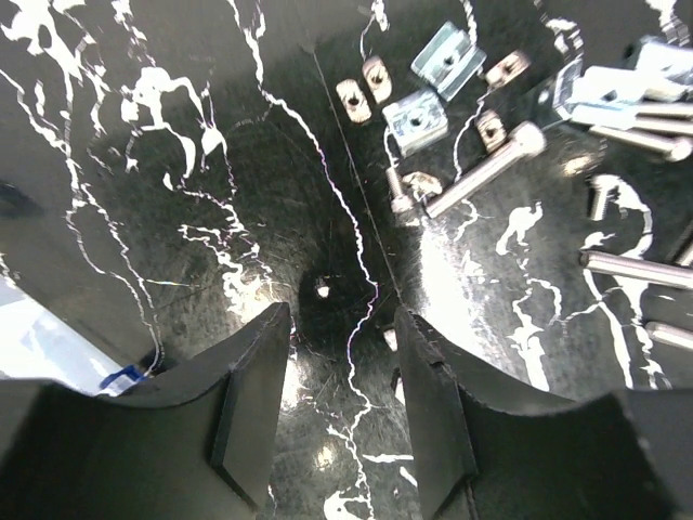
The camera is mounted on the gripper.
Which is it in the photo: is the thin nut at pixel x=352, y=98 to the left or to the right of the screw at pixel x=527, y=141? Answer: Left
Moving the gripper 0.1 metres ahead, are its fingertips carried past the thin nut? Answer: Yes
